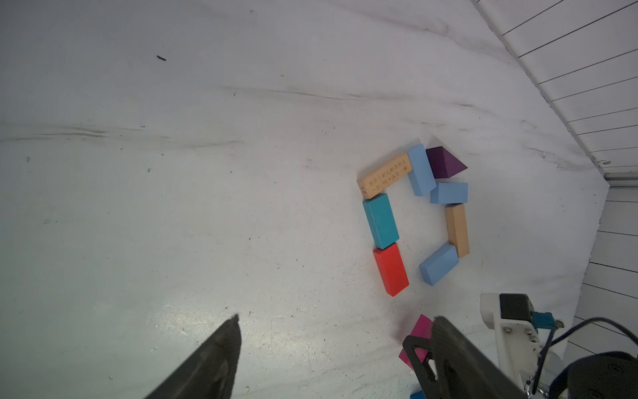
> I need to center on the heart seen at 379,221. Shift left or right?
right
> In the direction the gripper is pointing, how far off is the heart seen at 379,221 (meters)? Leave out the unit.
0.220
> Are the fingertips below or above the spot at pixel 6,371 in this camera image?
above
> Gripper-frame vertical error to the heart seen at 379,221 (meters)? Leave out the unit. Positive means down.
0.090
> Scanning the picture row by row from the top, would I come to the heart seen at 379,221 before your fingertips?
yes
